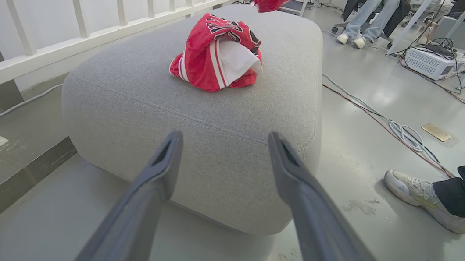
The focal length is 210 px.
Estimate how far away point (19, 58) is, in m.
0.555
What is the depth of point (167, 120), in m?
0.363
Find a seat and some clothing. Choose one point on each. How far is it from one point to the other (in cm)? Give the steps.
Seat: pixel (201, 120), depth ~ 35.6 cm
Clothing: pixel (219, 54), depth ~ 36.6 cm
Offset across the image ~ 11.7 cm
Depth offset = 36.6 - 35.6 = 1.0 cm
Distance = sqrt(offset across the image**2 + depth offset**2) = sqrt(11.7**2 + 1.0**2) = 11.7 cm
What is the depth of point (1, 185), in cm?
46.7
